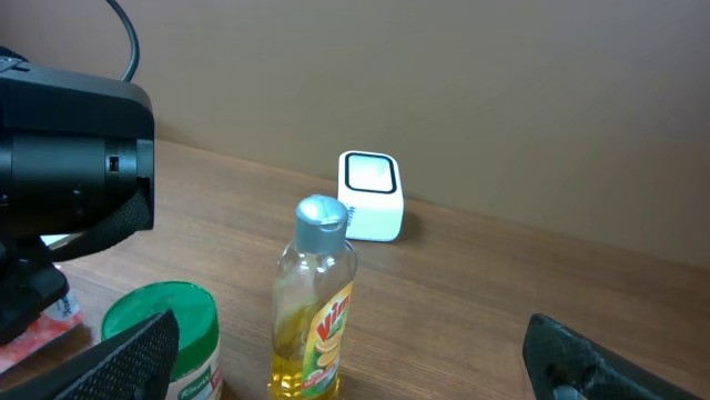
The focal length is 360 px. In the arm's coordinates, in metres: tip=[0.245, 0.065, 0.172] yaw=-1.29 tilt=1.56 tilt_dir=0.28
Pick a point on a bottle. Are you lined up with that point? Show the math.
Bottle: at (318, 260)
Where the gripper would land, going straight down: below the picture
Error right in the picture ≈ -0.013 m
Error up in the picture ≈ 0.105 m
Picture right, in the arm's axes = (cos(yaw), sin(yaw)) = (cos(-1.29), sin(-1.29)) = (0.277, -0.961)
Picture up, in the arm's axes = (-sin(yaw), cos(yaw)) = (0.961, 0.277)
Move = error right * picture right + error up * picture up = -0.013 * (0.277, -0.961) + 0.105 * (0.961, 0.277) = (0.097, 0.042) m
Target = tip + move = (0.245, 0.065) + (0.097, 0.042) = (0.342, 0.107) m
Distance to move = sqrt(0.097^2 + 0.042^2) = 0.106 m
Lined up (within 0.02 m)? 0.106 >= 0.02, so no
